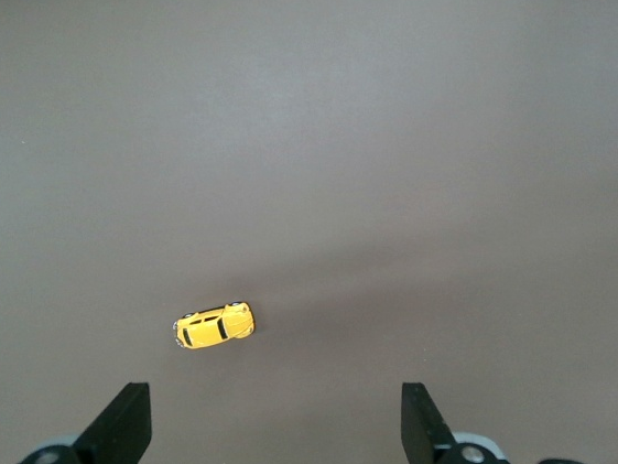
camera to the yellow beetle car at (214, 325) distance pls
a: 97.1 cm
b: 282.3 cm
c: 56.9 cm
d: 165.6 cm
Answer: c
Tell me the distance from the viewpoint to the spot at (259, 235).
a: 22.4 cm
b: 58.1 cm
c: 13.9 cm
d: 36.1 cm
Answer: b
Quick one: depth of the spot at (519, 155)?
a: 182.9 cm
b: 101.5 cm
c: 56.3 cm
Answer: c
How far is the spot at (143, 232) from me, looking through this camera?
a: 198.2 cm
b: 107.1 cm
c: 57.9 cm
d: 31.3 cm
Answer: c
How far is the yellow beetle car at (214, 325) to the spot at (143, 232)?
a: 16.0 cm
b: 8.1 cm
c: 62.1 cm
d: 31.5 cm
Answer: a
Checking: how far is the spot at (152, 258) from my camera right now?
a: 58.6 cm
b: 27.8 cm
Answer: a
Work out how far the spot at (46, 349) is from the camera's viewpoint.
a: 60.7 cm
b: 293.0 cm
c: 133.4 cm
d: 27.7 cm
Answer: a
